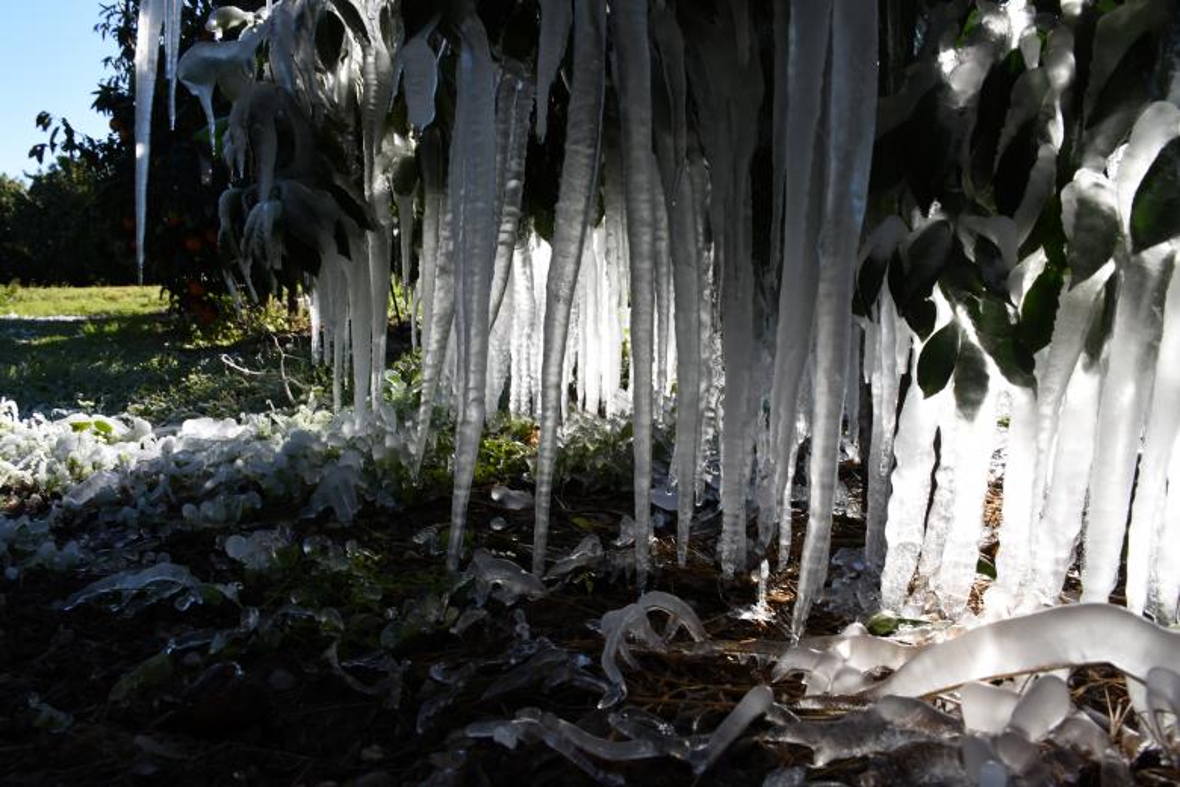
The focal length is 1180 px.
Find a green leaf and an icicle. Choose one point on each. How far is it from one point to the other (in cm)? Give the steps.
Green leaf: pixel (1088, 223), depth ≈ 83.9 cm
Icicle: pixel (469, 256), depth ≈ 98.2 cm
Gap across the image ≈ 45.6 cm
Depth gap = 98.2 - 83.9 = 14.3 cm
Straight-line distance = √(gap across the image² + depth gap²) = √(45.6² + 14.3²) = 47.8 cm
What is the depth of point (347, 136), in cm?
139.9
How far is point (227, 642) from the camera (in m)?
1.111
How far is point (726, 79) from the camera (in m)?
1.030
